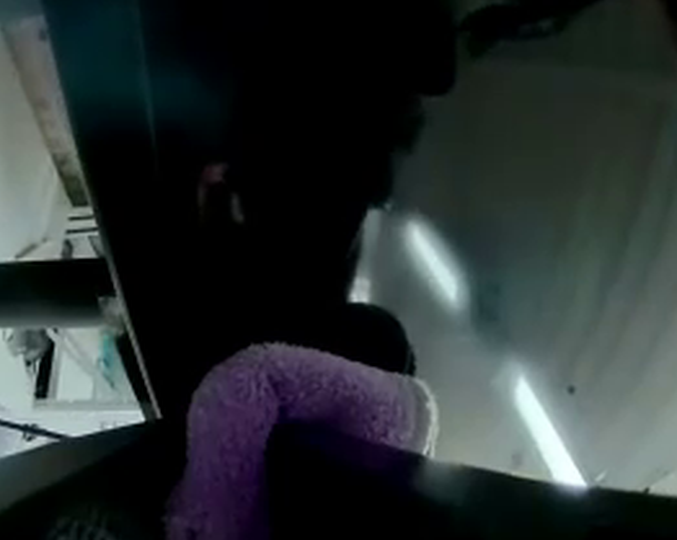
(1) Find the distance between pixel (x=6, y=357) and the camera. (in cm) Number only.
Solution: 58.8
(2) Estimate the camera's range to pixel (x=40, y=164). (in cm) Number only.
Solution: 78.1
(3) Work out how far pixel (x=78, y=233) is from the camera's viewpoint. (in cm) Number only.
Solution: 106.1
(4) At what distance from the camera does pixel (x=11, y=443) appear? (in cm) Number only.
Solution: 77.8
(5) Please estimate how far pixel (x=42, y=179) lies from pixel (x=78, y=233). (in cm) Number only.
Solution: 30.2
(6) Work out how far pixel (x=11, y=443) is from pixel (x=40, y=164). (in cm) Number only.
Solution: 78.1
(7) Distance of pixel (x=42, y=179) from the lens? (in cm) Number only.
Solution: 79.4
